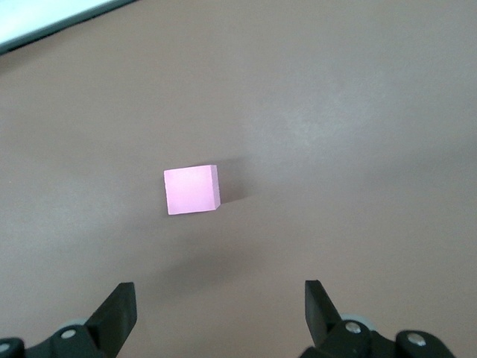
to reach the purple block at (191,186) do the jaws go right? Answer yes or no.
no
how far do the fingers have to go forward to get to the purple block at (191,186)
0.213 m
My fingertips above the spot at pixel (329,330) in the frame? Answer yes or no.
yes
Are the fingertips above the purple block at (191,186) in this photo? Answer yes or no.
no
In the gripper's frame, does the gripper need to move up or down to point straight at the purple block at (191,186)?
up
